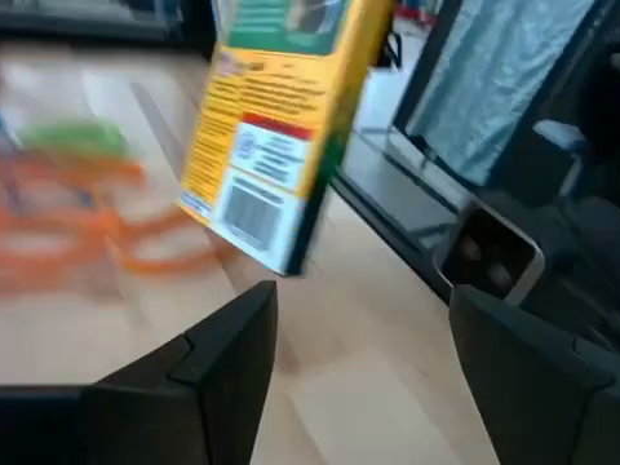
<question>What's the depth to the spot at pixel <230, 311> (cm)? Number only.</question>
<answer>8.8</answer>
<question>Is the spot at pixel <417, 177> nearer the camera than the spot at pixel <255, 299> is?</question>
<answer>No.</answer>
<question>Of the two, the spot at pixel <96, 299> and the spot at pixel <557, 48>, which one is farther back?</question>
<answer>spot at pixel <557, 48></answer>
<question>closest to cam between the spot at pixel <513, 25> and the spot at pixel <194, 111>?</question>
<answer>spot at pixel <194, 111></answer>
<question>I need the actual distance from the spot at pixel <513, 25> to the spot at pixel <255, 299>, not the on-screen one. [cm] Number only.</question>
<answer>236.6</answer>
